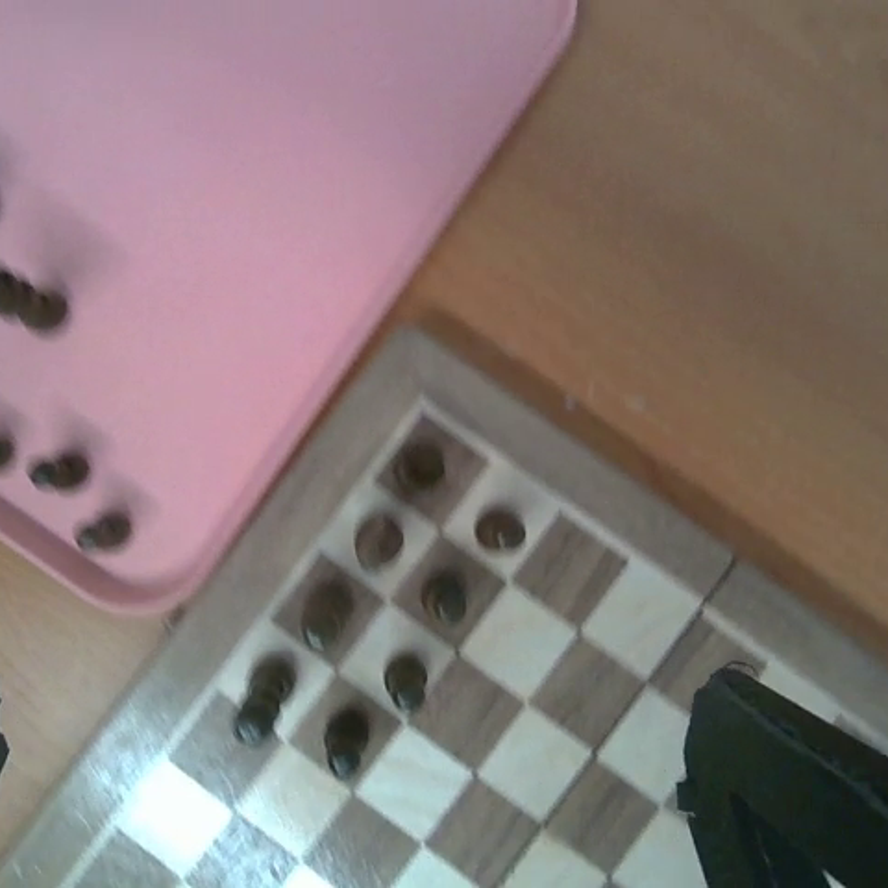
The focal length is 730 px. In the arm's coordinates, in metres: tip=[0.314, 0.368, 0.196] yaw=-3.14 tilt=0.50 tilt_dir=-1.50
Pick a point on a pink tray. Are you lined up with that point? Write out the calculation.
Pink tray: pixel (234, 176)
Where the gripper would land: (365, 568)
Error right in the image ≈ -0.054 m
Error up in the image ≈ 0.146 m
Image right, in the arm's axes = (cos(yaw), sin(yaw)) = (cos(-3.14), sin(-3.14)) = (-1.000, -0.002)
Image up, in the arm's axes = (-sin(yaw), cos(yaw)) = (0.002, -1.000)
Move = error right × image right + error up × image up = -0.054 × (-1.000, -0.002) + 0.146 × (0.002, -1.000) = (0.054, -0.146) m
Goal = tip + move = (0.314, 0.368) + (0.054, -0.146) = (0.368, 0.222) m
Distance to move = √(0.054² + (-0.146)²) = 0.156 m
Lined up (within 0.02 m)? 0.156 ≥ 0.02, so no
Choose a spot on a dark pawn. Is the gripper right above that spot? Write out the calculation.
Dark pawn: pixel (348, 731)
Where the gripper would land: (365, 568)
Error right in the image ≈ -0.005 m
Error up in the image ≈ -0.056 m
Image right, in the arm's axes = (cos(yaw), sin(yaw)) = (cos(-3.14), sin(-3.14)) = (-1.000, -0.002)
Image up, in the arm's axes = (-sin(yaw), cos(yaw)) = (0.002, -1.000)
Move = error right × image right + error up × image up = -0.005 × (-1.000, -0.002) + (-0.056) × (0.002, -1.000) = (0.005, 0.056) m
Goal = tip + move = (0.314, 0.368) + (0.005, 0.056) = (0.319, 0.424) m
Distance to move = √(0.005² + 0.056²) = 0.056 m
Lined up (within 0.02 m)? 0.056 ≥ 0.02, so no
